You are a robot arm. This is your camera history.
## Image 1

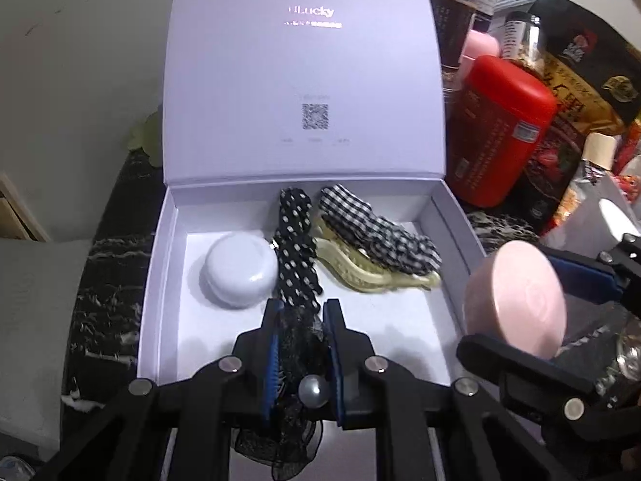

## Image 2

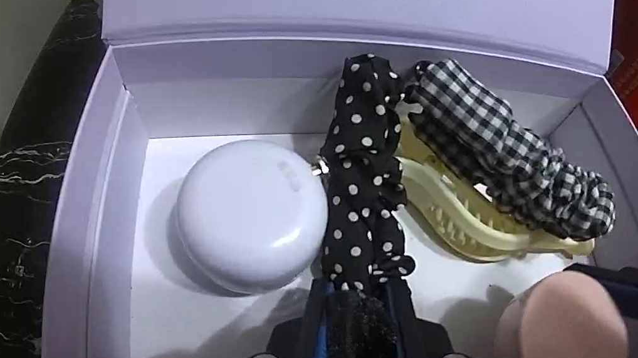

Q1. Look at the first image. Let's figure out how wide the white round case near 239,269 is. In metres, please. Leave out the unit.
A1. 0.050

